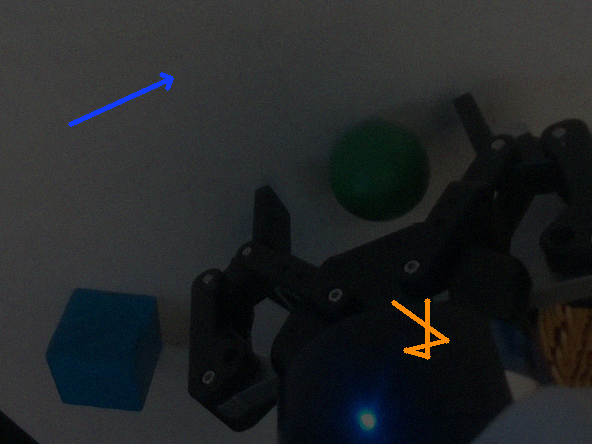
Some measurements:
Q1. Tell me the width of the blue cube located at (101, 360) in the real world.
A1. about 2.7 inches

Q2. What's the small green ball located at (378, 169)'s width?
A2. about 1.6 inches

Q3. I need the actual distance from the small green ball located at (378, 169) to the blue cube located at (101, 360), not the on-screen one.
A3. about 7.5 inches

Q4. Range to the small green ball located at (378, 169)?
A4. about 8.7 inches

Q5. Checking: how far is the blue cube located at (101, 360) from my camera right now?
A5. about 12.2 inches

